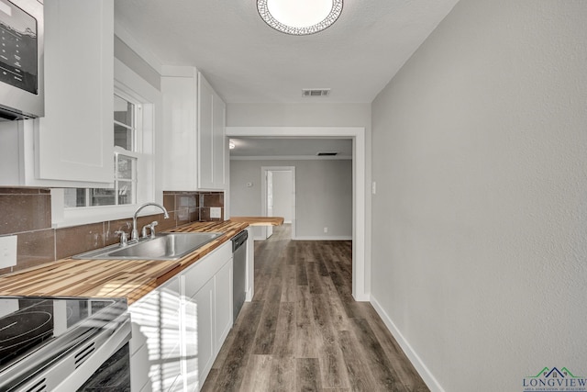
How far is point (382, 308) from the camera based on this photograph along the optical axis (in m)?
2.71

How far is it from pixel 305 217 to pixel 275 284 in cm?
366

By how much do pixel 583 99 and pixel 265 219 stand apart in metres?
2.88

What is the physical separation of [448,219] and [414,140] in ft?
2.33

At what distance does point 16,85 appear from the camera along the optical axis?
83cm

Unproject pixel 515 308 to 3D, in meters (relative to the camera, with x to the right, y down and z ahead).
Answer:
(0.88, 0.45, 1.07)

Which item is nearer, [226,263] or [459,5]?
[459,5]

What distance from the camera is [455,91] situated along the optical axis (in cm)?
149

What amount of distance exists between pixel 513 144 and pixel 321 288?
287 centimetres

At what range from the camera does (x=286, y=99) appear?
3006 millimetres

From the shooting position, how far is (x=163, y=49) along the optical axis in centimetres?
199

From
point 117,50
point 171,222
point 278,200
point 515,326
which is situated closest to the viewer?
point 515,326

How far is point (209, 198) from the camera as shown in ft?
10.2

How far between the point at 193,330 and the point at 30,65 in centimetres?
136

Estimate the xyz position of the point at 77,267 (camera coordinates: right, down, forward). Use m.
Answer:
(-1.00, 0.33, 1.24)

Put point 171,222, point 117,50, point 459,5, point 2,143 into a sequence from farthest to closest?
point 171,222 > point 117,50 > point 459,5 > point 2,143

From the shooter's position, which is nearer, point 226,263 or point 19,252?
point 19,252

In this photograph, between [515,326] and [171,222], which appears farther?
[171,222]

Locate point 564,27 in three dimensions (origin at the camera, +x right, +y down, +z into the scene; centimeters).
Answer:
(89, -55, 88)

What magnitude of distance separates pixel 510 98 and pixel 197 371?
81.1 inches

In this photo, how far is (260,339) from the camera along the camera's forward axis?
230 cm

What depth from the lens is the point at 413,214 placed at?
204 cm

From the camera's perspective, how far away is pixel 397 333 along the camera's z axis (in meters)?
2.28
